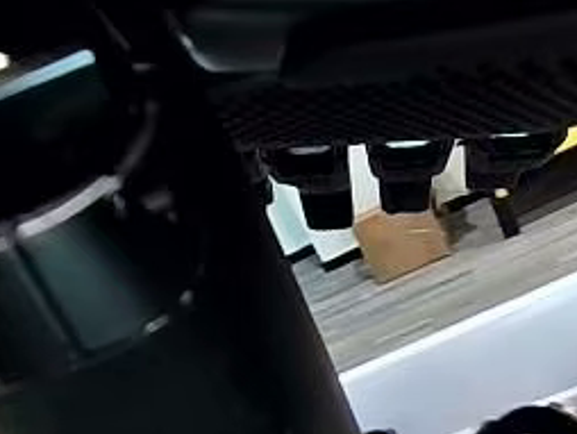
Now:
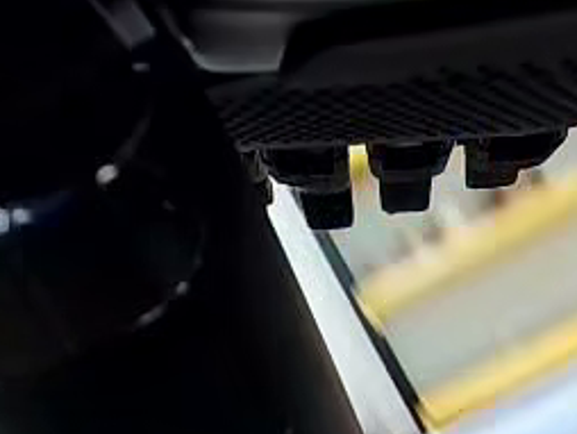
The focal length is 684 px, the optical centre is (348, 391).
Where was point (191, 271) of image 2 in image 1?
on the gripper
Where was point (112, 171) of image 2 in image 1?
on the gripper
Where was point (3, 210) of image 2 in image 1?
on the gripper
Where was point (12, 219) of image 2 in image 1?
on the gripper
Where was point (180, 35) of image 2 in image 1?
on the gripper
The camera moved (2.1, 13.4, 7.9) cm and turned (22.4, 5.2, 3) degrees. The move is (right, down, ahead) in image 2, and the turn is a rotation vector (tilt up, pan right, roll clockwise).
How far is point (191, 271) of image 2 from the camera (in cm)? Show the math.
Match in image 1: it moves with the camera, so can't triangulate
Estimated depth: about 5.3 cm
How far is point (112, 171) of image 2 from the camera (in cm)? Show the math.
Match in image 1: it moves with the camera, so can't triangulate
Estimated depth: about 4.8 cm
